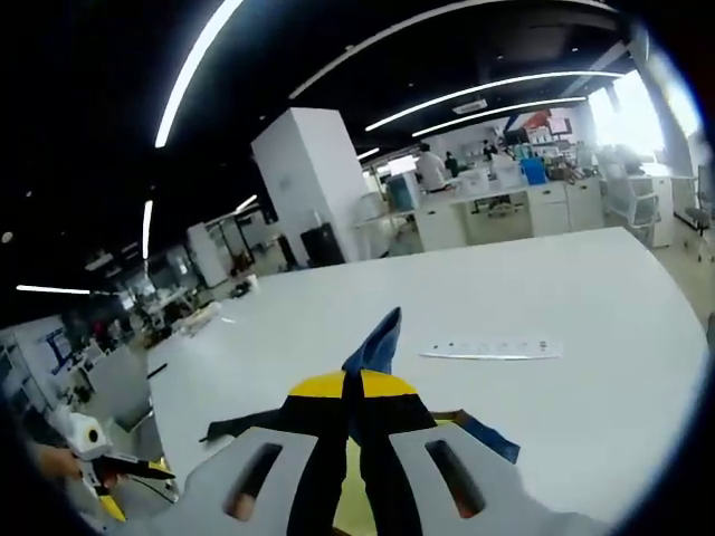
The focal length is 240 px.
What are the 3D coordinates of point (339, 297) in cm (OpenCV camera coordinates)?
(-5.3, 11.1, 90.7)

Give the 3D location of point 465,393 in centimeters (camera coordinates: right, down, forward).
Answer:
(18.7, 20.8, 32.2)

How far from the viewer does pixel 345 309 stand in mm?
788

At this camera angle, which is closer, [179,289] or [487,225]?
[487,225]

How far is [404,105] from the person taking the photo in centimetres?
393.6

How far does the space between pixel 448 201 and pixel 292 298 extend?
1.757 meters

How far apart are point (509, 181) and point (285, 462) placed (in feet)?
7.908

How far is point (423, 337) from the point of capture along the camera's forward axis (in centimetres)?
50.8

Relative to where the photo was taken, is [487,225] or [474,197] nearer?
[474,197]

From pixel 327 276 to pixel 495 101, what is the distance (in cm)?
646.1

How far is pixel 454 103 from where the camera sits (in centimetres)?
432.1

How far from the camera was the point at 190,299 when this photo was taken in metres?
4.715

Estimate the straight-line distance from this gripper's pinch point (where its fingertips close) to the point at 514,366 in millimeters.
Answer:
350

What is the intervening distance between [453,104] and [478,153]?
226.4 cm

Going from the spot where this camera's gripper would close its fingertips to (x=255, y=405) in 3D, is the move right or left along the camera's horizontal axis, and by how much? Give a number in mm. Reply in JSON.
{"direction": "left", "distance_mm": 244}

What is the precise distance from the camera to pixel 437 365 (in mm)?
412

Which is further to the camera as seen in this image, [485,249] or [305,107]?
[305,107]

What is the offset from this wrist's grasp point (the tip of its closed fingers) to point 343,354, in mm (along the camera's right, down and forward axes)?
(-35, 157, 433)

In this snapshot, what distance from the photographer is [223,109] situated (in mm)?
2196

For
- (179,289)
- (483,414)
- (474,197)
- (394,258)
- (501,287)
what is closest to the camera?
(483,414)

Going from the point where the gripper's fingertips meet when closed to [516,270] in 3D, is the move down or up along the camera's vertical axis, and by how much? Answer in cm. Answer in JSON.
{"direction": "up", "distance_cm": 5.0}

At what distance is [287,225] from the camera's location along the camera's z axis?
3.402m

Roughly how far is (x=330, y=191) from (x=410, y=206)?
1.108 m

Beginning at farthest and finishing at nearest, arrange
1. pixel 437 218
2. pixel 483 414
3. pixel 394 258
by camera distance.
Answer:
pixel 437 218, pixel 394 258, pixel 483 414

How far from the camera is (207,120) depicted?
221.1 cm

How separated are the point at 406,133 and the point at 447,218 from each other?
17.810 ft

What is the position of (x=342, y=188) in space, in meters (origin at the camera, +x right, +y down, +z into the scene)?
(-0.140, -1.078, 3.029)
